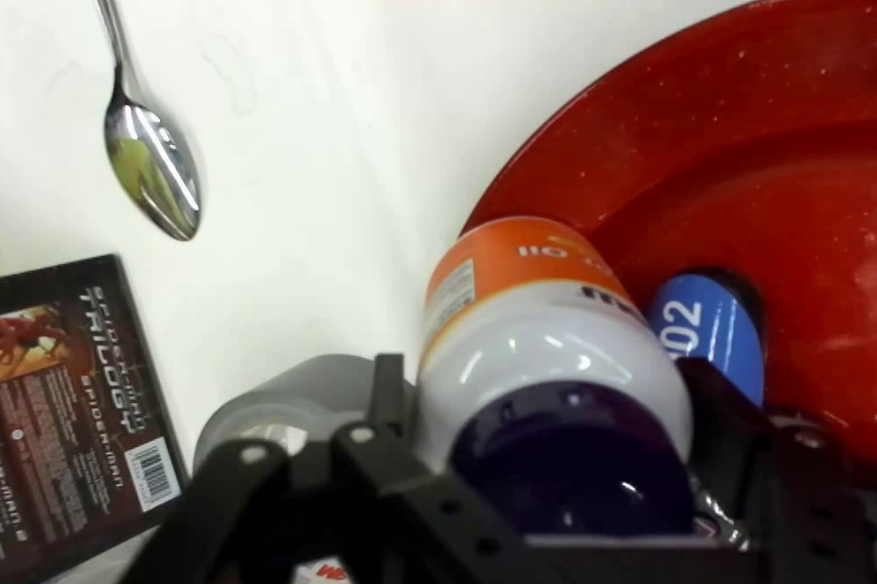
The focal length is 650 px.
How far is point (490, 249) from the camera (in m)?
0.176
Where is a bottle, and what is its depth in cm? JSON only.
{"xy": [557, 413], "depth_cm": 12.3}
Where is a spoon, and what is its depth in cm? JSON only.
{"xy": [152, 164], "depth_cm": 30.1}
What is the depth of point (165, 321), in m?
0.328
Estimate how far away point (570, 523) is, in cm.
12.4
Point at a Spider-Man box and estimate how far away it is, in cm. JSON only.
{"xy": [19, 458], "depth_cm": 29.2}
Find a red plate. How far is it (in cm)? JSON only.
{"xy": [769, 153], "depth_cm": 18.6}
